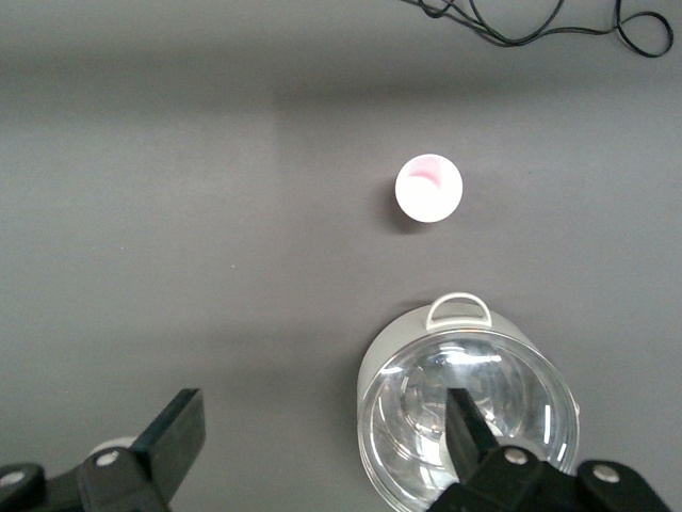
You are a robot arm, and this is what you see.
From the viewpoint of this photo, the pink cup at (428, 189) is 550 millimeters away.
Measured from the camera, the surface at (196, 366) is 602 millimeters away.
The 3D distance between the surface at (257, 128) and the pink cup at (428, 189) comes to 245 millimeters.
